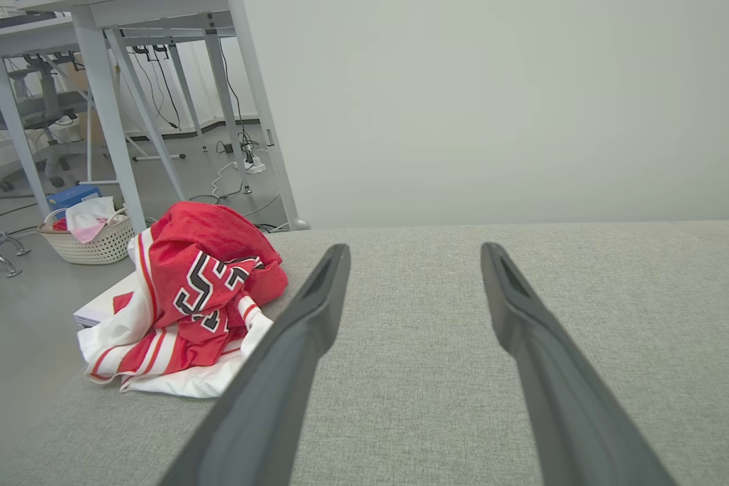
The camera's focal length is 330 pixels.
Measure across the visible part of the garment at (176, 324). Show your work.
Physical size ≈ 16.8 cm
Endpoints: (140, 389), (239, 215)
Size in the image = √((239 − 140)² + (389 − 215)²) = 200 px
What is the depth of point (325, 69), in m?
0.593
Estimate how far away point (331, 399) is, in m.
0.250
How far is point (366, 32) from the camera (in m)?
0.554
